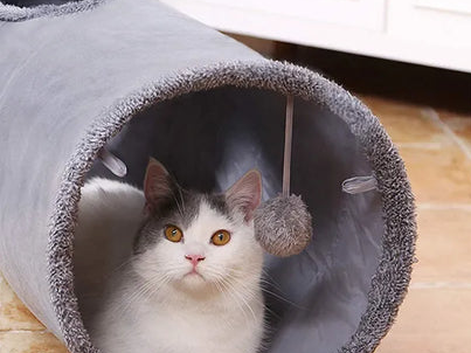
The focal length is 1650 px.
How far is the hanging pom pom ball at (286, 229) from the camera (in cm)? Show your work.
Endpoints: (283, 193), (283, 257)
True size: about 5.2 cm
Apparent size = 257 - 193 = 64 px
Depth = focal length * true size / apparent size = 1650 * 5.2 / 64 = 134.1 cm
